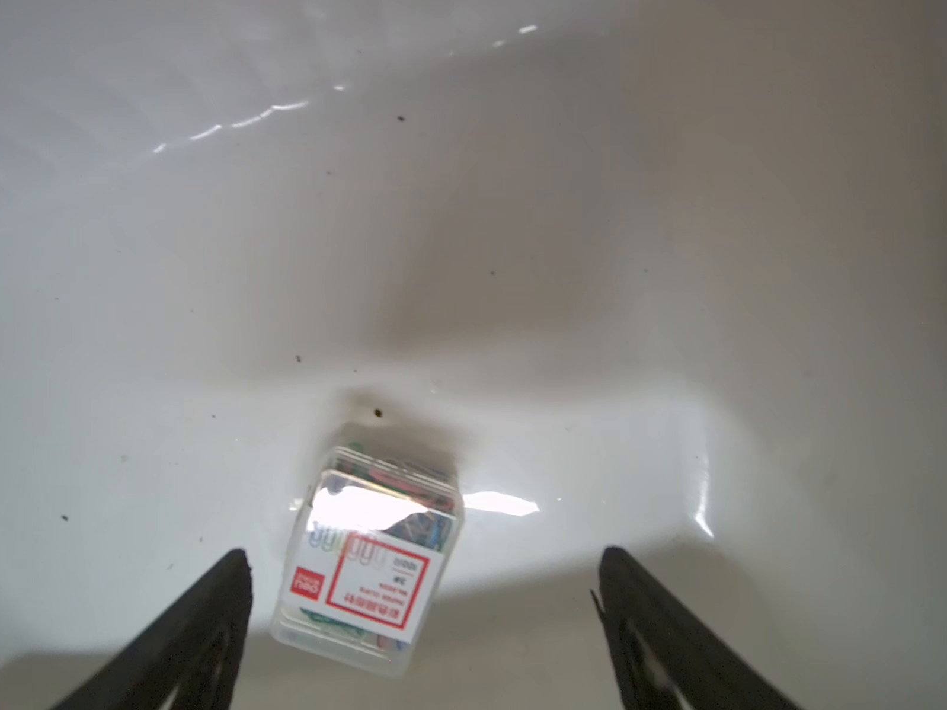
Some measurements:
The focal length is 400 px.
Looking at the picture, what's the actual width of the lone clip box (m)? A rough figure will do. My estimate is 0.05 metres.
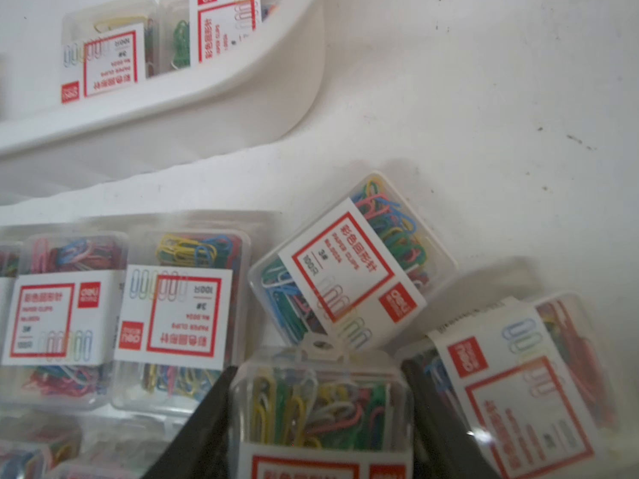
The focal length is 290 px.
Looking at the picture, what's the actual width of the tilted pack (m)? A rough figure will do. My estimate is 0.07 metres.
